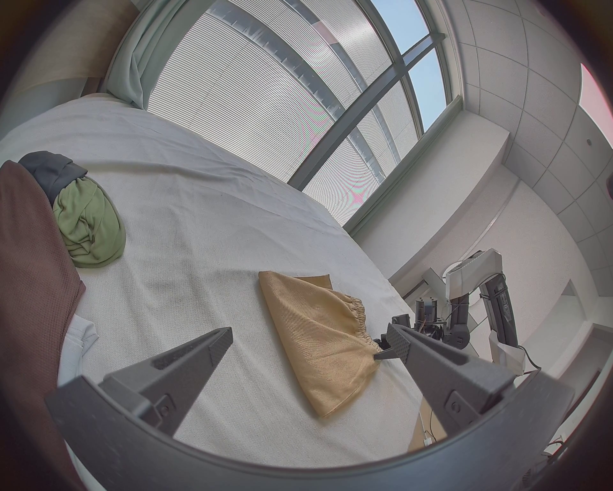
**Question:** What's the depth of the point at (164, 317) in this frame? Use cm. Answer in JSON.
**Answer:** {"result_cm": 14.4}

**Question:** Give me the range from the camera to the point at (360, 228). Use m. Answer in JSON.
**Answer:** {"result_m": 2.084}

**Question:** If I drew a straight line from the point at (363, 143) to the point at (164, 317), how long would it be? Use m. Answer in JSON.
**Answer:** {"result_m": 1.842}

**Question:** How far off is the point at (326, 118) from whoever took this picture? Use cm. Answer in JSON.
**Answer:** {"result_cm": 118.9}

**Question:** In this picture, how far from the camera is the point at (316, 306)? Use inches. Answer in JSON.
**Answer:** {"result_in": 11.7}

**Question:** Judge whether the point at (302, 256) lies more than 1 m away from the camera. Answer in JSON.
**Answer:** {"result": false}

